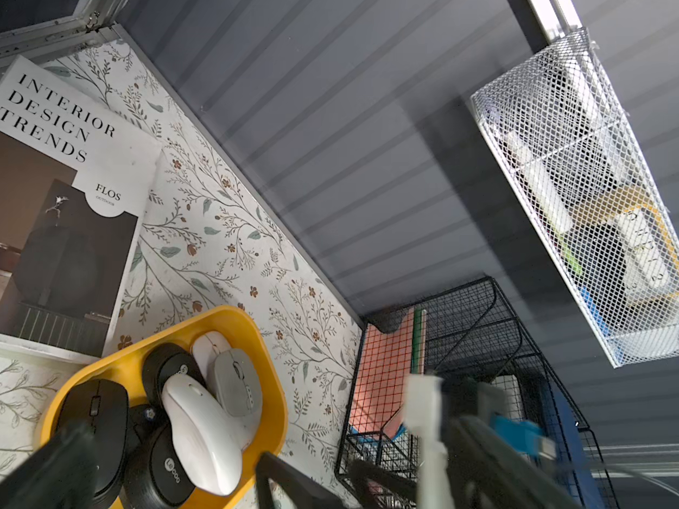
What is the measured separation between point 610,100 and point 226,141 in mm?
517

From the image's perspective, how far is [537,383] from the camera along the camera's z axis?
766 millimetres

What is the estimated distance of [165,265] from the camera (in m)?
0.436

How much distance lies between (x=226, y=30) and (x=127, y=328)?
0.429m

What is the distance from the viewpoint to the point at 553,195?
1.584 feet

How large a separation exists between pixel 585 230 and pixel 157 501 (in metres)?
0.530

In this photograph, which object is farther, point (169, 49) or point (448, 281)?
point (448, 281)

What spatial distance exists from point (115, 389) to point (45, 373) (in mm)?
64

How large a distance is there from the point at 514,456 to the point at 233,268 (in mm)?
483

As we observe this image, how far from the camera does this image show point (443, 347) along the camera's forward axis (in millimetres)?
805

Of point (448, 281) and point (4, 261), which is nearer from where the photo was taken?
point (4, 261)

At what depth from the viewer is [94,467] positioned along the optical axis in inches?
3.48

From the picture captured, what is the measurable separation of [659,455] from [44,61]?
1.204 meters

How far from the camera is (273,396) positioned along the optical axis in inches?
17.41

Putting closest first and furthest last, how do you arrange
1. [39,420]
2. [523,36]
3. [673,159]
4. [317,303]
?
1. [39,420]
2. [523,36]
3. [673,159]
4. [317,303]

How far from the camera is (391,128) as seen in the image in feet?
1.866

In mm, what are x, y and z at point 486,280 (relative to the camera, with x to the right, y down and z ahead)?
(242, 40, 696)

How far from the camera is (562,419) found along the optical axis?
27.72 inches

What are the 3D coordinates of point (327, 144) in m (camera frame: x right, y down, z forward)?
(-0.023, -0.170, 0.600)

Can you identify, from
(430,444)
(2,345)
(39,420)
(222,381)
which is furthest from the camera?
(222,381)

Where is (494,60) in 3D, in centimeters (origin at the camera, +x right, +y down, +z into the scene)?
(19.1, -23.3, 50.0)

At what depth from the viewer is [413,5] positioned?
0.473 meters
